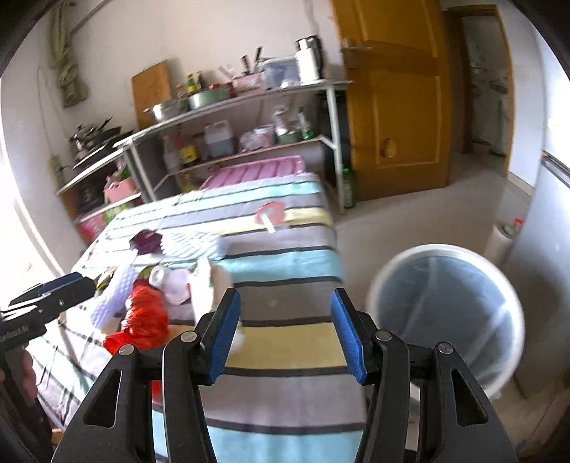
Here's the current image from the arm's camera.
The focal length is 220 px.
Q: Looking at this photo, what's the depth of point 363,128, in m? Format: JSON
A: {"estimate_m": 1.019}
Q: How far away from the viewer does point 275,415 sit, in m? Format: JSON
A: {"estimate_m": 0.128}
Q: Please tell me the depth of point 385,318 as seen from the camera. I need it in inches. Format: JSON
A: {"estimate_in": 12.6}
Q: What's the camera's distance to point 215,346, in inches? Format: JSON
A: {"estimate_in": 2.9}
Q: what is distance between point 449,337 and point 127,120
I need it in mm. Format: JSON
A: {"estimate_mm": 1868}
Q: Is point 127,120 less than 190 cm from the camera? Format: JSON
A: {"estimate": true}
